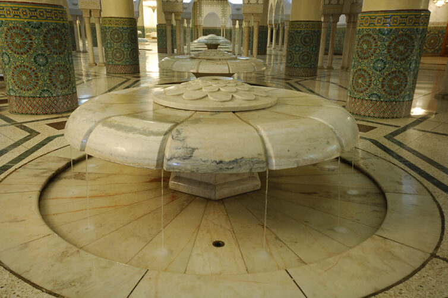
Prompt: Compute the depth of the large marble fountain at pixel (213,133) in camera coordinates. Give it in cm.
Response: 375.9 centimeters.

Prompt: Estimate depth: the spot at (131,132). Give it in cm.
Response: 388.5 centimeters.

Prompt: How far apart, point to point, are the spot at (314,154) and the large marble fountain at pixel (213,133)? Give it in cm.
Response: 82.4 centimeters.

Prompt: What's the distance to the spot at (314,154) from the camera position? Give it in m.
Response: 3.845 meters.

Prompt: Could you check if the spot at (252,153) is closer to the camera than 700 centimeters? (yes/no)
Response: Yes.

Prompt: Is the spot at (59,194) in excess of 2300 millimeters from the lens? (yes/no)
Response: Yes.

